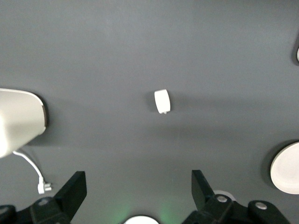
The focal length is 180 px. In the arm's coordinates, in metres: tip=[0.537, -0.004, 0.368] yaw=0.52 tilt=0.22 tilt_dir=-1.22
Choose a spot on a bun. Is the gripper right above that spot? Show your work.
Bun: at (162, 101)
Where the gripper would land: (151, 96)
Error right in the image ≈ 0.030 m
Error up in the image ≈ -0.009 m
Image right, in the arm's axes = (cos(yaw), sin(yaw)) = (cos(0.52), sin(0.52)) = (0.868, 0.497)
Image up, in the arm's axes = (-sin(yaw), cos(yaw)) = (-0.497, 0.868)
Move = error right × image right + error up × image up = 0.030 × (0.868, 0.497) + (-0.009) × (-0.497, 0.868) = (0.031, 0.007) m
New position = tip + move = (0.537, -0.004) + (0.031, 0.007) = (0.568, 0.003) m
Distance to move = √(0.031² + 0.007²) = 0.032 m
Lined up (within 0.02 m)? 0.032 ≥ 0.02, so no
